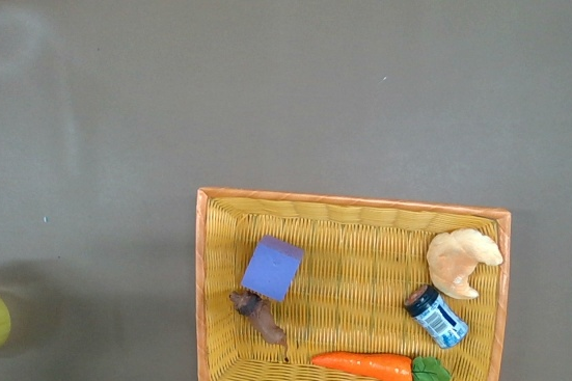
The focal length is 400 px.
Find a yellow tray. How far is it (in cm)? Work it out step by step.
Position in the image: (352, 214)
Opposite edges: (196, 295), (505, 319)
Span in the image = √((505 − 196)² + (319 − 295)²) = 310 px
Actual span ≈ 39.5 cm
Depth = focal length × actual span / span in the image = 400 × 39.5 / 310 = 51.0 cm
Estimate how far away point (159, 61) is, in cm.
56.4
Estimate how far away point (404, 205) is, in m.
0.491
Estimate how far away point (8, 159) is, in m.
0.603
